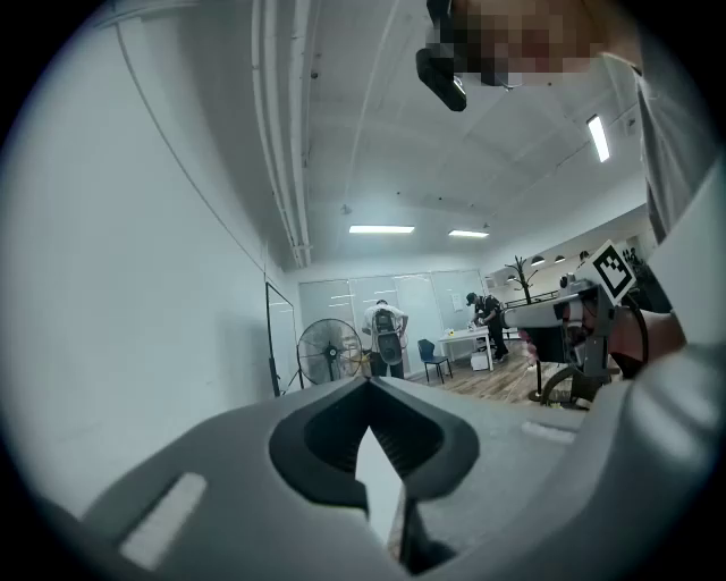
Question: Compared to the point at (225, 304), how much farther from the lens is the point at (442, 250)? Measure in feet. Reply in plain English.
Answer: About 11.3 feet further away.

